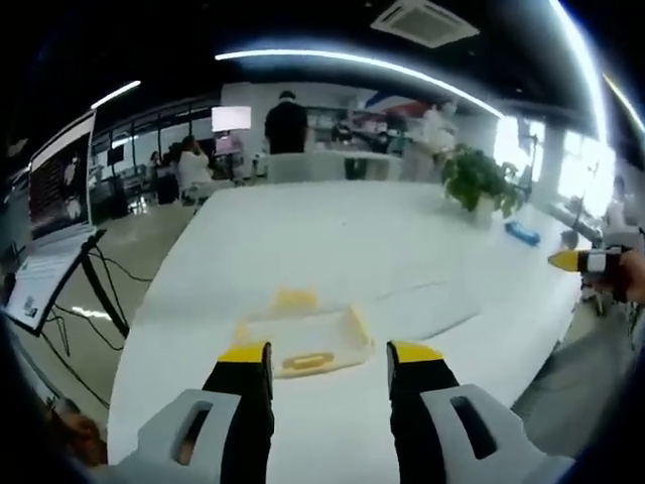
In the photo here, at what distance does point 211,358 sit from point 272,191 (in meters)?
0.914

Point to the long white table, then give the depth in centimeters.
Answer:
(403, 242), 55.8 centimeters

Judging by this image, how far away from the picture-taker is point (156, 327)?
268 mm

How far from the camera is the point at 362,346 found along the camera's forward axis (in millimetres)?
275

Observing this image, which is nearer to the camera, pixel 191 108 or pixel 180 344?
pixel 180 344

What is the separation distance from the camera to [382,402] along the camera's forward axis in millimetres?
195

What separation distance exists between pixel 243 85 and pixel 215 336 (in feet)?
16.590

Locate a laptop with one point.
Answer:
(55, 226)

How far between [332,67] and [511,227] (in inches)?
171.21

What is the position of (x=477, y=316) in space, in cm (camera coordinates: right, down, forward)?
(27.0, 13.2, 30.3)

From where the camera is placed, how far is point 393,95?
397.2cm

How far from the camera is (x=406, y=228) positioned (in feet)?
2.127

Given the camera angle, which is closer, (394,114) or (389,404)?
(389,404)

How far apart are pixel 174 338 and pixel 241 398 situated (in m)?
0.317

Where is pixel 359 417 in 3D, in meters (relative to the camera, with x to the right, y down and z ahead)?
(0.035, 0.196, 0.180)

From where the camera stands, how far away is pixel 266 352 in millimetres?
87

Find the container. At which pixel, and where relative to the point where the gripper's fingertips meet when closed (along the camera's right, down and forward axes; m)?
[302,338], offset (-0.035, 0.088, 0.164)

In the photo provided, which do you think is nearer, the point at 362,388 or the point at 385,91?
the point at 362,388

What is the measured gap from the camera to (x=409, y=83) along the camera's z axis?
3512 millimetres

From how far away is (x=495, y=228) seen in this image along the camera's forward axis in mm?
673
